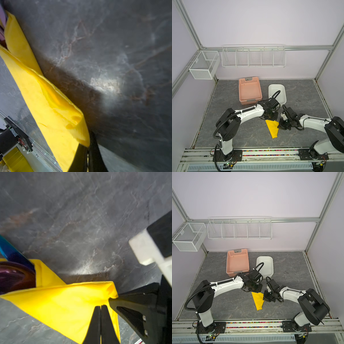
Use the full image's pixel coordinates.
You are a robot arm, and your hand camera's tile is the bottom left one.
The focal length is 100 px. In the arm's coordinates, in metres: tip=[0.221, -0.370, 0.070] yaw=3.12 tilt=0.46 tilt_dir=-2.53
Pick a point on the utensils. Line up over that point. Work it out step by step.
Utensils: pixel (4, 276)
Spot straight below the gripper: (86, 290)
Offset right in the image ≈ -0.081 m
Offset up in the image ≈ 0.033 m
Image right, in the arm's axes = (cos(yaw), sin(yaw)) = (cos(3.12), sin(3.12)) = (-1.000, 0.022)
Image up, in the arm's axes = (-sin(yaw), cos(yaw)) = (-0.022, -1.000)
Move = offset right × image right + offset up × image up = -0.081 × (-1.000, 0.022) + 0.033 × (-0.022, -1.000) = (0.080, -0.035) m
New position = tip + move = (0.221, -0.370) + (0.080, -0.035) = (0.301, -0.405) m
Distance to move = √(0.080² + (-0.035)²) = 0.087 m
Lined up before the move (within 0.02 m)? 0.087 ≥ 0.02, so no
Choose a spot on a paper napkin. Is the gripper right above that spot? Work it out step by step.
Paper napkin: pixel (56, 302)
Spot straight below the gripper: (86, 290)
Offset right in the image ≈ -0.039 m
Offset up in the image ≈ -0.008 m
Image right, in the arm's axes = (cos(yaw), sin(yaw)) = (cos(3.12), sin(3.12)) = (-1.000, 0.022)
Image up, in the arm's axes = (-sin(yaw), cos(yaw)) = (-0.022, -1.000)
Move = offset right × image right + offset up × image up = -0.039 × (-1.000, 0.022) + (-0.008) × (-0.022, -1.000) = (0.039, 0.007) m
New position = tip + move = (0.221, -0.370) + (0.039, 0.007) = (0.260, -0.363) m
Distance to move = √(0.039² + 0.007²) = 0.040 m
Lined up (within 0.02 m)? 0.040 ≥ 0.02, so no
